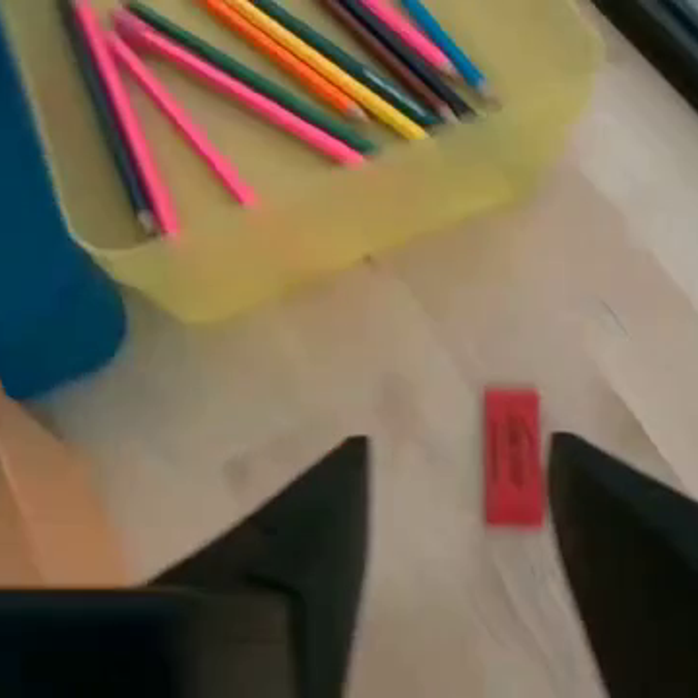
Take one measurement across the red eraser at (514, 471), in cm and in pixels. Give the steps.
Actual size ≈ 5.0 cm
Edge pixels: (514, 388), (514, 526)
Size in pixels = 526 − 388 = 138 px
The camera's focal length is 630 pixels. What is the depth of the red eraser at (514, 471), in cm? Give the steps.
Distance from the camera = focal length × actual size ÷ size in pixels = 630 × 5.0 ÷ 138 = 22.8 cm
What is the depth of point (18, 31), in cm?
30.2
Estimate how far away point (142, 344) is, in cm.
24.7
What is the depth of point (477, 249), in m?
0.261
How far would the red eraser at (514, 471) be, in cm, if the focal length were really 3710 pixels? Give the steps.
Distance from the camera = focal length × actual size ÷ size in pixels = 3710 × 5.0 ÷ 138 = 134.4 cm
